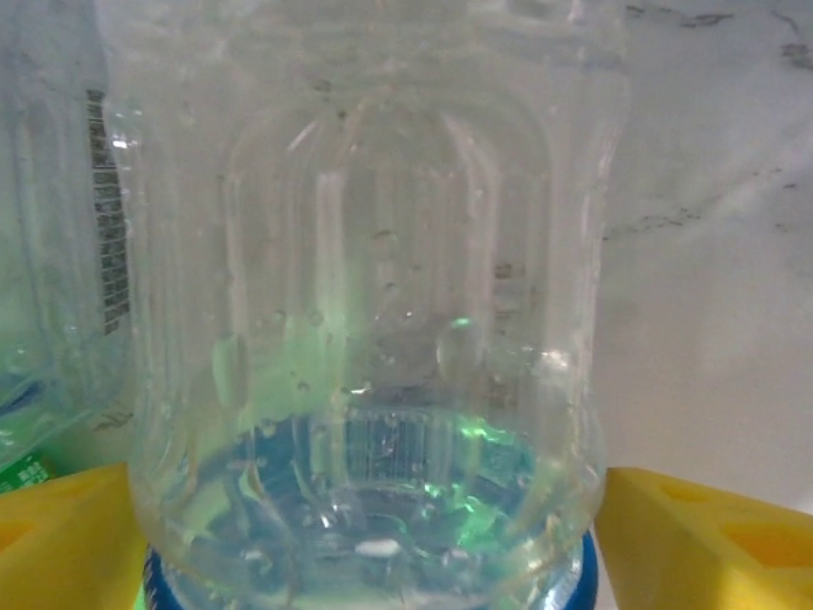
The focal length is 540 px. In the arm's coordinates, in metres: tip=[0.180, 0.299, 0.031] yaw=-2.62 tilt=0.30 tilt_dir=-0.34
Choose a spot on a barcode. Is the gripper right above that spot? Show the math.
Barcode: at (107, 188)
Where the gripper would land: (397, 437)
Gap right in the image ≈ -0.062 m
Gap up in the image ≈ 0.052 m
Image right, in the arm's axes = (cos(yaw), sin(yaw)) = (cos(-2.62), sin(-2.62)) = (-0.867, -0.498)
Image up, in the arm's axes = (-sin(yaw), cos(yaw)) = (0.498, -0.867)
Move = gap right × image right + gap up × image up = -0.062 × (-0.867, -0.498) + 0.052 × (0.498, -0.867) = (0.080, -0.014) m
New position = tip + move = (0.180, 0.299) + (0.080, -0.014) = (0.260, 0.285) m
Distance to move = √(0.080² + (-0.014)²) = 0.081 m
Lined up (within 0.02 m)? 0.081 ≥ 0.02, so no
